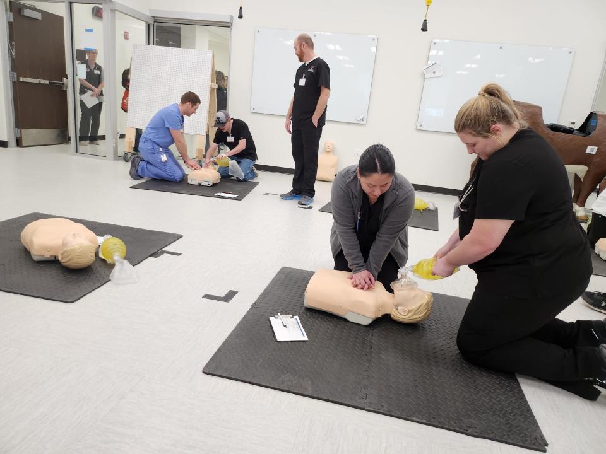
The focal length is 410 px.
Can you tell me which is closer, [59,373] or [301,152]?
[59,373]

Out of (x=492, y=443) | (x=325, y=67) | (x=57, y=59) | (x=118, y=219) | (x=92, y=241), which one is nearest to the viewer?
(x=492, y=443)

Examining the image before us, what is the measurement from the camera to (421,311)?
71.9 inches

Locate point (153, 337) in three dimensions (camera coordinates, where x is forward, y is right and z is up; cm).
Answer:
(160, -58, -43)

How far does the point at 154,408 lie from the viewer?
4.09 ft

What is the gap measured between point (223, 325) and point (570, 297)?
51.8 inches

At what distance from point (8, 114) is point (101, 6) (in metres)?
2.00

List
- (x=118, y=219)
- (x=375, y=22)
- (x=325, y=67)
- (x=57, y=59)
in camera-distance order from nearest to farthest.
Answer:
(x=118, y=219), (x=325, y=67), (x=375, y=22), (x=57, y=59)

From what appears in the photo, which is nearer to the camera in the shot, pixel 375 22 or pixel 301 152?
pixel 301 152

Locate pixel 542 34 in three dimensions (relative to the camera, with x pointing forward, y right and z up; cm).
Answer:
(484, 280, 225)

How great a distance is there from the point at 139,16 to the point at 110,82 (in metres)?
1.06

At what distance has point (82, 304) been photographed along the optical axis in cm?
179

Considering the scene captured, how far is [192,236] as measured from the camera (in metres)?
2.78

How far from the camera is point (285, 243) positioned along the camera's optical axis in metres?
2.86

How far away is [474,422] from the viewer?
1314 mm

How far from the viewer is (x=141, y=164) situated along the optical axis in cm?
441

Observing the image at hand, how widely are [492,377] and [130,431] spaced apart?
127 centimetres

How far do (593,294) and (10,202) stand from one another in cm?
395

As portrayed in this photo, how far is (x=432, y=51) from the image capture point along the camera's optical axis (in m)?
5.11

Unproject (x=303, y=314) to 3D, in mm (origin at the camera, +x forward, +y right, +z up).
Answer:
(1877, 1, -396)

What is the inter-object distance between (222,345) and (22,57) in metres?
6.05

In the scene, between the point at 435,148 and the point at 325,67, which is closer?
the point at 325,67

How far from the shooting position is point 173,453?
1097 millimetres
